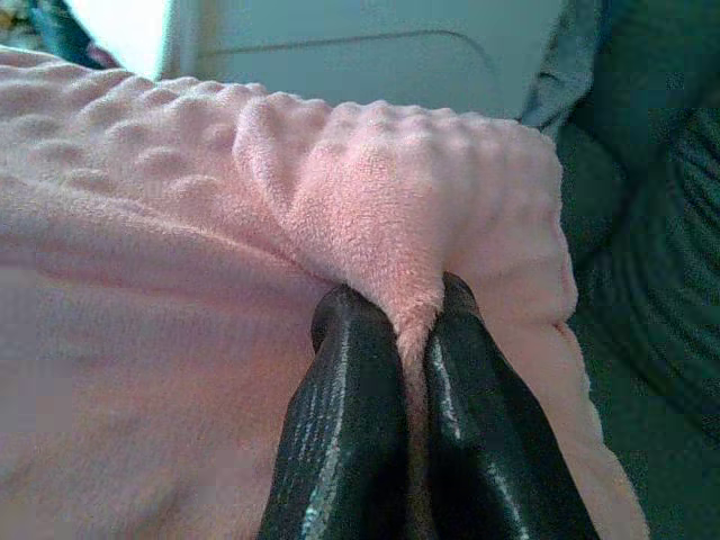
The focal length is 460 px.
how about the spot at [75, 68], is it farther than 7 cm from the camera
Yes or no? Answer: Yes
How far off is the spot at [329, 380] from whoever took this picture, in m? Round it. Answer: 0.06 m
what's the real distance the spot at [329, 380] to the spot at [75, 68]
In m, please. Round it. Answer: 0.15 m
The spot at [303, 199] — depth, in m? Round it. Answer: 0.10 m
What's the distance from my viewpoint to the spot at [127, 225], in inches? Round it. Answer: 4 in
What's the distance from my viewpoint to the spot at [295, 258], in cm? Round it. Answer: 10 cm
